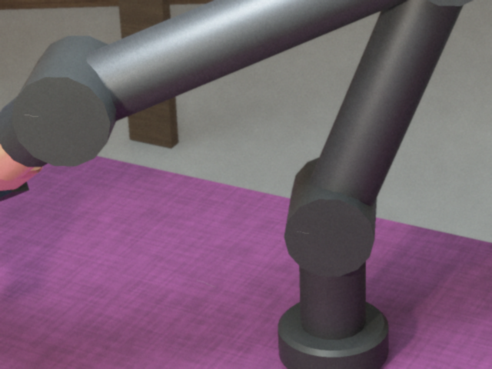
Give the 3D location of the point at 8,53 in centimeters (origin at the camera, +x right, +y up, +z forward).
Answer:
(-67.9, 37.4, 424.8)

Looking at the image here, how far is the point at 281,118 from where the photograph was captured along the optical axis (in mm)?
3790

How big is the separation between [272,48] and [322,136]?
254.7 centimetres

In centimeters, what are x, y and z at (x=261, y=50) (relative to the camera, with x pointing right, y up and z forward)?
(1.2, 10.3, 114.6)

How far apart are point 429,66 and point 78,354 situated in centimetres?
43.0

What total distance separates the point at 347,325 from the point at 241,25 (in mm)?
316

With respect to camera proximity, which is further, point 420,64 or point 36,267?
point 36,267

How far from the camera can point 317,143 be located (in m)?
3.66

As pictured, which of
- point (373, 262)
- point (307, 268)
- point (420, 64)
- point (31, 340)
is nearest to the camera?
point (420, 64)

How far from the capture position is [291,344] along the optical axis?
1.31 meters

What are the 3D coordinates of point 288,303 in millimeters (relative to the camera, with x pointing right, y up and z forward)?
(41, -115, 1436)

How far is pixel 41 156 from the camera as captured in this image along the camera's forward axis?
44.99 inches

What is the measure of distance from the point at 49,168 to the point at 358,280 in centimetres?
53.5

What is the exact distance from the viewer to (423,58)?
118.5cm

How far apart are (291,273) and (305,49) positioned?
2749 mm

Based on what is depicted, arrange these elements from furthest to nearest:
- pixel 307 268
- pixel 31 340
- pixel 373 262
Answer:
pixel 373 262 > pixel 31 340 > pixel 307 268

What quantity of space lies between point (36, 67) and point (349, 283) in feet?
1.11

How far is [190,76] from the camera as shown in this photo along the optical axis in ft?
3.75

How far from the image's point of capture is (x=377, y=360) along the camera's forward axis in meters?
1.32

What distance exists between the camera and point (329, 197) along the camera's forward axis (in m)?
1.24

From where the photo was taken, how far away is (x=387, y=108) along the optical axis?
1204 millimetres

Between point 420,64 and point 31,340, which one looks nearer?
point 420,64
